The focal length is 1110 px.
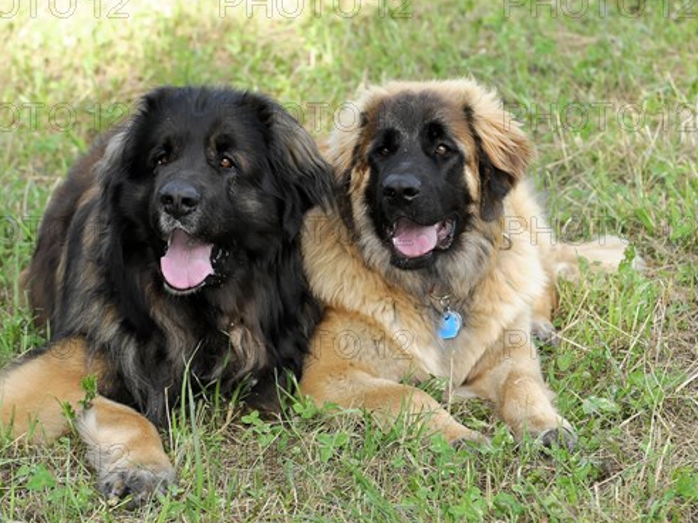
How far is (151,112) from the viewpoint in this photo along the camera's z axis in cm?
452

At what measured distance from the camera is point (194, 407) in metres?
4.37

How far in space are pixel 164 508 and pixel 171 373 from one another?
877 mm

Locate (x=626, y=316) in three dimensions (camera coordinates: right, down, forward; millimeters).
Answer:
(1293, 255, 5144)

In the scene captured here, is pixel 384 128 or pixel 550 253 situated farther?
pixel 550 253

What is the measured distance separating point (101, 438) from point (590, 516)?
1840 mm

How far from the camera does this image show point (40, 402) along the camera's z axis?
14.5 ft

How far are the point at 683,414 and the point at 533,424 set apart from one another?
647 millimetres

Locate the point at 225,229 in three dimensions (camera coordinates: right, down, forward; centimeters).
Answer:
(-48, -13, 434)

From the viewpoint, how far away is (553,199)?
21.1 feet

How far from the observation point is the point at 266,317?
462cm

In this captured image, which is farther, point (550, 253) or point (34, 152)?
point (34, 152)

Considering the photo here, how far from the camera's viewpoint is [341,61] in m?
7.77

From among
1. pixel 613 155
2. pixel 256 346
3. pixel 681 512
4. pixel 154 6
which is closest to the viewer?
pixel 681 512

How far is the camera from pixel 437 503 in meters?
3.84

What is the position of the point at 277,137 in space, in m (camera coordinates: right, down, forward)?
(-0.29, -0.51, 4.58)

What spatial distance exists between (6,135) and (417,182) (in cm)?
388

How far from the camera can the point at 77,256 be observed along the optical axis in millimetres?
4776

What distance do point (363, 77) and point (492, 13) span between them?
4.31 feet

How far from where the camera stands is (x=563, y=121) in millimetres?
7008

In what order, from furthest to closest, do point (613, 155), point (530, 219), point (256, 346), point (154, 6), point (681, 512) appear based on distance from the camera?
point (154, 6) → point (613, 155) → point (530, 219) → point (256, 346) → point (681, 512)

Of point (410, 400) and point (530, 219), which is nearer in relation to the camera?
point (410, 400)

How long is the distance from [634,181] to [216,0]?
3.78 metres
